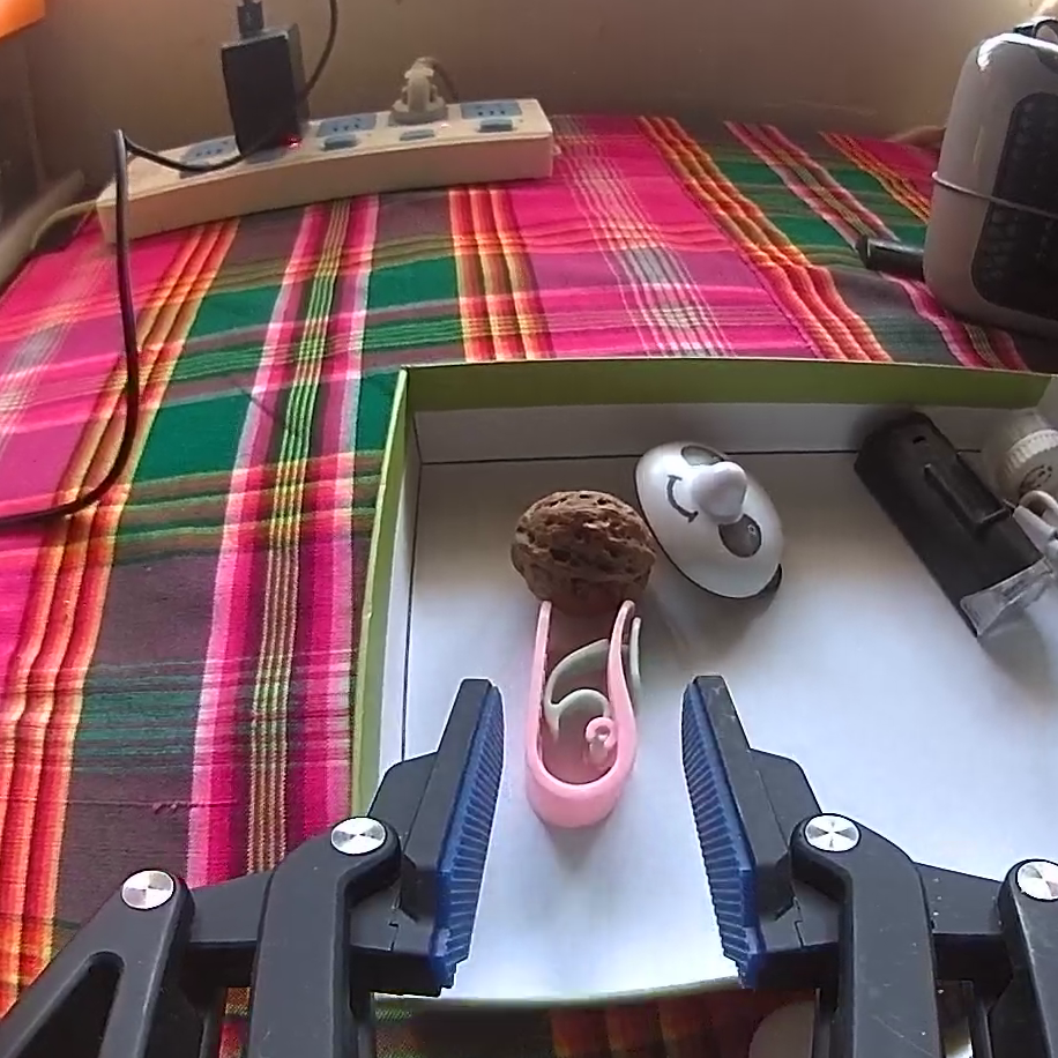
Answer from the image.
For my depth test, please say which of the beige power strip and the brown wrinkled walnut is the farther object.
the beige power strip

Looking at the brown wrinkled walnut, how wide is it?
roughly 3.2 centimetres

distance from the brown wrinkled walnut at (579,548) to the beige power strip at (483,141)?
roughly 26.6 centimetres

